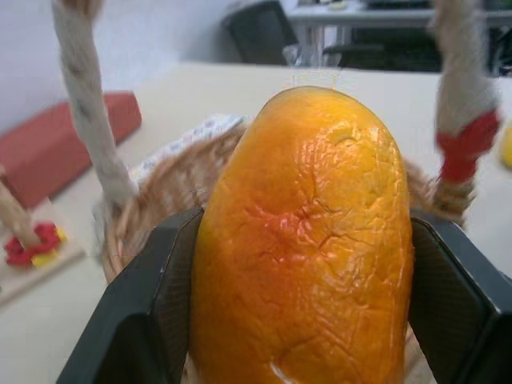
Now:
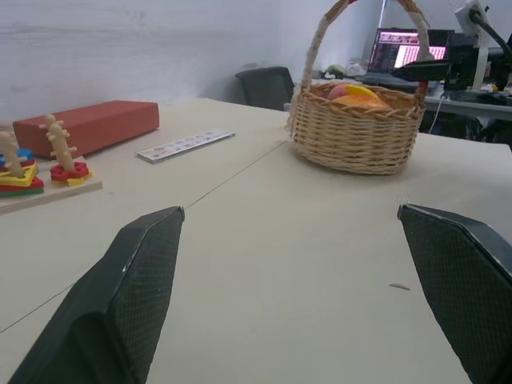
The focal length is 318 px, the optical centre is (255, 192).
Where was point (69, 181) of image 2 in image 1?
[34, 261]
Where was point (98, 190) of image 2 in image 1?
[79, 262]
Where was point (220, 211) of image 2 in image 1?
hidden
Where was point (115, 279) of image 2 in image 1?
on the gripper
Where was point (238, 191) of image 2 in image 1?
hidden
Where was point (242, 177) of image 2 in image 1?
hidden
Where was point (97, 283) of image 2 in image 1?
on the gripper
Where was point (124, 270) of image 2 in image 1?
on the gripper
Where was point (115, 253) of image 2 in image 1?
on the gripper
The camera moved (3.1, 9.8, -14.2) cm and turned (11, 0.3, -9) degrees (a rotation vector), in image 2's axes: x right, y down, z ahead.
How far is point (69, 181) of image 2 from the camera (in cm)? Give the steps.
In image 1: (34, 261)
Lens distortion: small
Corrected for the turn = (34, 261) rotated by (-11, -0.3, 9) degrees = (6, 290)
Shift in y = 290 - 181 = 109 px
Pixels from centre = 290 - 192 = 98 px
Depth = (focal length * move down - pixels from centre * move ahead) / shift = (318 * 9.8 - 98 * (-14.2)) / 109 = (3116.4 - (-1391.6)) / 109 = 4508 / 109 = 41.4 cm
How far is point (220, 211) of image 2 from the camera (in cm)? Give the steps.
In image 1: hidden, so can't triangulate
Depth: about 37.2 cm
